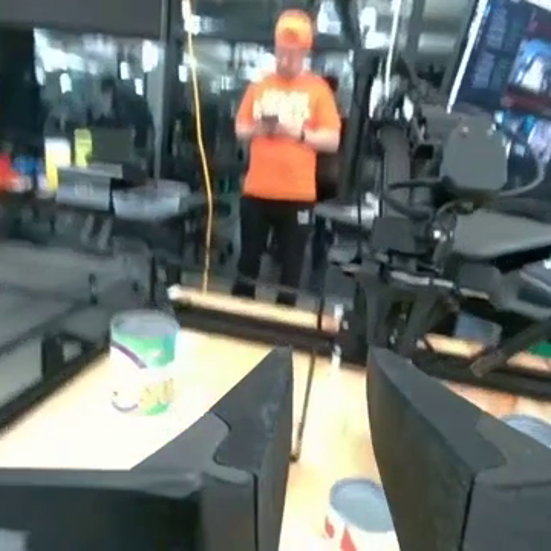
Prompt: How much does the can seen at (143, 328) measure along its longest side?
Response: 0.1 m

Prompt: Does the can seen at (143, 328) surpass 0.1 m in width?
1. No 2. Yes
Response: 1. No

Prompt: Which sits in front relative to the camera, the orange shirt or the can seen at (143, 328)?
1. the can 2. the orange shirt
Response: 1. the can

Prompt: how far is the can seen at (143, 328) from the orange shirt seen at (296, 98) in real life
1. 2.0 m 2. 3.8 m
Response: 1. 2.0 m

